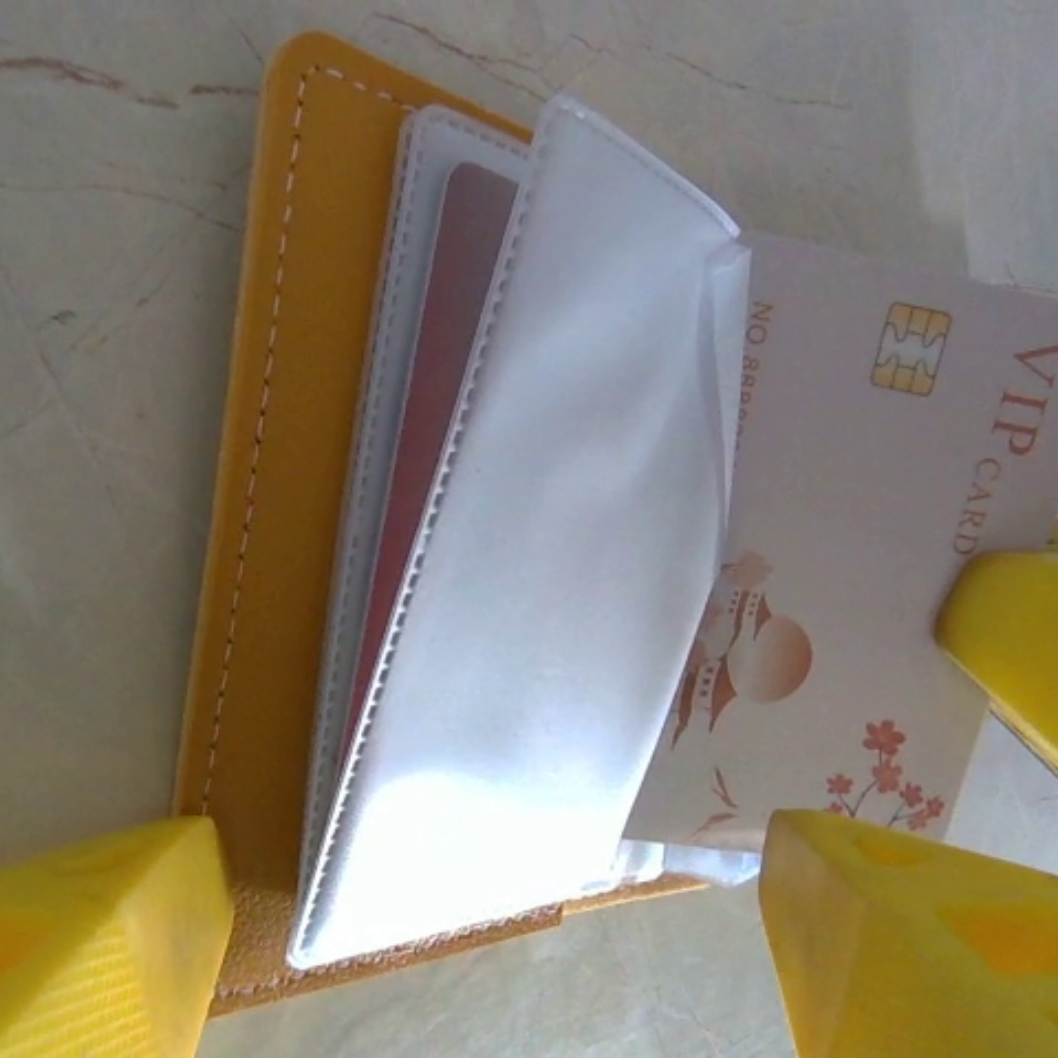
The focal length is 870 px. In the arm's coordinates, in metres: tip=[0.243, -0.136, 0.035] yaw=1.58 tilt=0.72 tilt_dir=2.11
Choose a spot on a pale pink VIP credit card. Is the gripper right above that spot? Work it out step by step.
Pale pink VIP credit card: pixel (913, 406)
Going straight down, the gripper lands at: (457, 839)
Offset right in the picture ≈ 0.065 m
Offset up in the picture ≈ 0.048 m
Picture right, in the arm's axes = (cos(yaw), sin(yaw)) = (cos(1.58), sin(1.58)) = (-0.009, 1.000)
Picture up, in the arm's axes = (-sin(yaw), cos(yaw)) = (-1.000, -0.009)
Move = offset right · picture right + offset up · picture up = 0.065 · (-0.009, 1.000) + 0.048 · (-1.000, -0.009) = (-0.049, 0.065) m
New position = tip + move = (0.243, -0.136) + (-0.049, 0.065) = (0.194, -0.071) m
Distance to move = √((-0.049)² + 0.065²) = 0.081 m
Lined up (within 0.02 m)? 0.081 ≥ 0.02, so no
